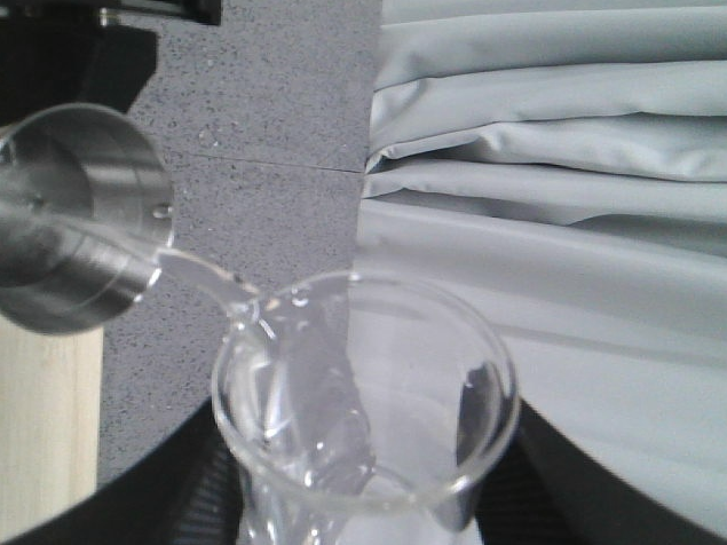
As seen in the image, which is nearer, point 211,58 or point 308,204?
point 211,58

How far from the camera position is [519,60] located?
51.8 cm

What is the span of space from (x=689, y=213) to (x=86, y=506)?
0.492 meters

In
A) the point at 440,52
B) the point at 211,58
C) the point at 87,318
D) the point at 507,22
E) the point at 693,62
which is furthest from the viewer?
the point at 440,52

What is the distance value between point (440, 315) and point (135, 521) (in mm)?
89

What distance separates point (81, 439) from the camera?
31.0 centimetres

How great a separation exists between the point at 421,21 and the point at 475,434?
1.715ft

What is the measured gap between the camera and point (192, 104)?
36.0 cm

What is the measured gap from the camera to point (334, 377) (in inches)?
4.85

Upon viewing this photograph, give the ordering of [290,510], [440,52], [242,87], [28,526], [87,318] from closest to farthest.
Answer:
[290,510] < [87,318] < [28,526] < [242,87] < [440,52]

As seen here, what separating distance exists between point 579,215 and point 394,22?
266 mm

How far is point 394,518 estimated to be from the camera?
7.5cm

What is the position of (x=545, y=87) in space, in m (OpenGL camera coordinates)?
(0.160, 0.163, -0.492)

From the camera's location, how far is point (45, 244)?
0.409ft

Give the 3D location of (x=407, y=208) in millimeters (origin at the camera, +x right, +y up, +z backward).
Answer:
(45, 66, -578)

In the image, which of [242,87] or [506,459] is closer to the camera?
[506,459]

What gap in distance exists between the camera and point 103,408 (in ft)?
1.119

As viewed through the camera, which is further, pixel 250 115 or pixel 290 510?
pixel 250 115

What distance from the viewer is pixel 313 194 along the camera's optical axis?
20.13 inches

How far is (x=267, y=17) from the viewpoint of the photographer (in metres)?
0.409

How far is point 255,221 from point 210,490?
0.373 metres

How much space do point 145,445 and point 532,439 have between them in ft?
1.152

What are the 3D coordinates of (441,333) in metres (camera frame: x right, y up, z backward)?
(0.020, -0.016, -0.143)
